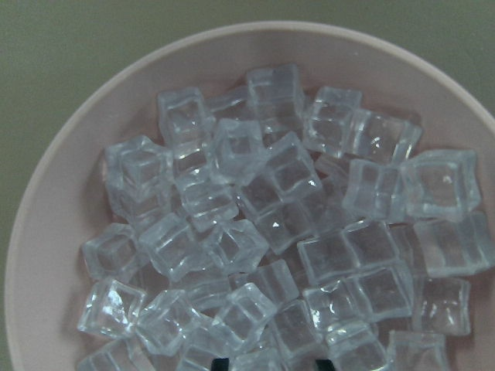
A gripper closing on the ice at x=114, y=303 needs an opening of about 0.024 metres.
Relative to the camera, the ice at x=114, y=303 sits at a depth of 0.157 metres.
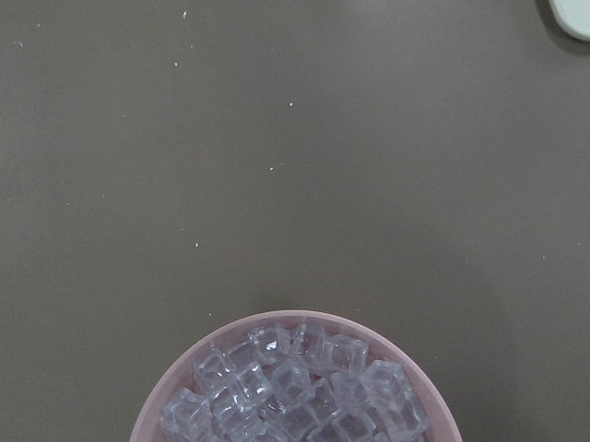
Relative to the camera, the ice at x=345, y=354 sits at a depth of 0.278 metres.
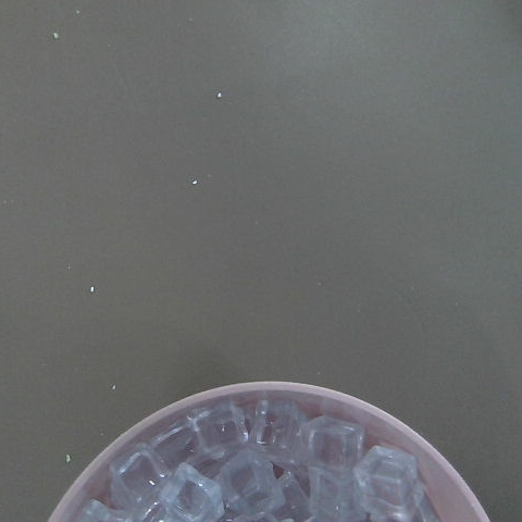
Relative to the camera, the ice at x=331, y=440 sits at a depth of 0.231 metres.
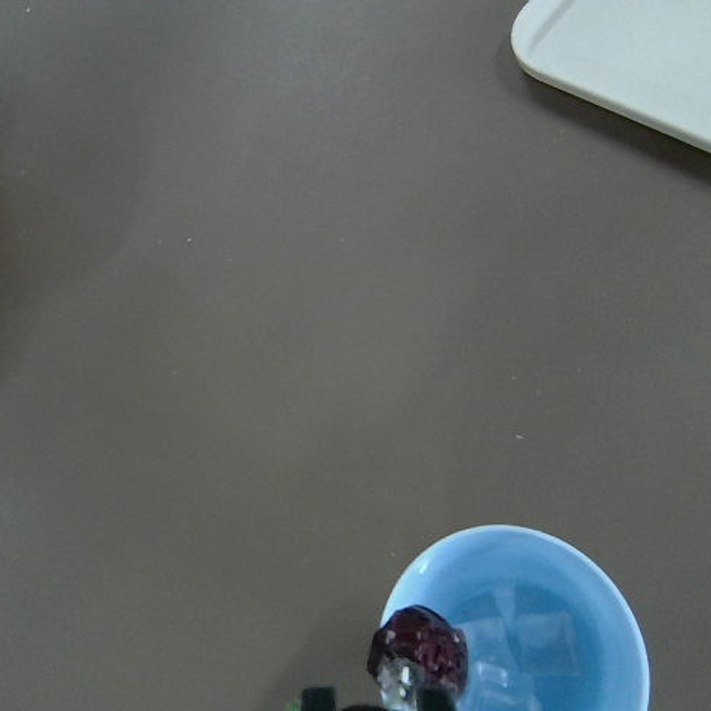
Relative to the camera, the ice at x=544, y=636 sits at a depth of 0.255 metres.
